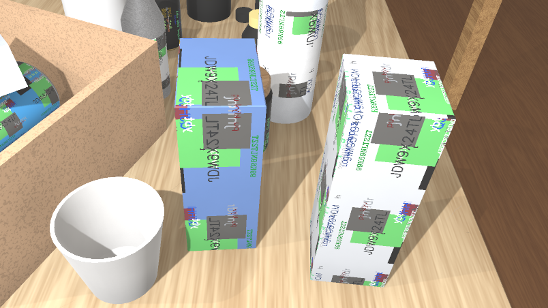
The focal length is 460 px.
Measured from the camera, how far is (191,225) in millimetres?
403

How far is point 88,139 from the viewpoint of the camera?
41.8 cm

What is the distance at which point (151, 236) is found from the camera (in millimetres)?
342

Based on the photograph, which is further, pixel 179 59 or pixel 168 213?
pixel 168 213

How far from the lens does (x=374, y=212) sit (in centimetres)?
34.9

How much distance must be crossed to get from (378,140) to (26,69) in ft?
1.323

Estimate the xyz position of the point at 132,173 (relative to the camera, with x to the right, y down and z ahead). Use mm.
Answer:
(-155, 21, 498)

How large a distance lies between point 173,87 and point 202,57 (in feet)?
0.885

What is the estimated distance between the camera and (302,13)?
0.481 m

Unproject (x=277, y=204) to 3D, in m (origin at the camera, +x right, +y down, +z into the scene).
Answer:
(0.003, 0.053, 0.480)

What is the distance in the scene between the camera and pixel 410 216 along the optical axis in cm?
34.9

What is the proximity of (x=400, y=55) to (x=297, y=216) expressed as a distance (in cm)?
38.2

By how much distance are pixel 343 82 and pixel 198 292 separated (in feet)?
0.724

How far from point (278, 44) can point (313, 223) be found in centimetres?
20.5

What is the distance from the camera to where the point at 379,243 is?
37.4cm

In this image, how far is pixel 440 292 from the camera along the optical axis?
41.7 centimetres

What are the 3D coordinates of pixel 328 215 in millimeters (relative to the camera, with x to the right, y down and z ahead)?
(42, 48, 354)

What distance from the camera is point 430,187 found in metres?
0.516

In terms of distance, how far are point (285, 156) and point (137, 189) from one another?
0.659 ft
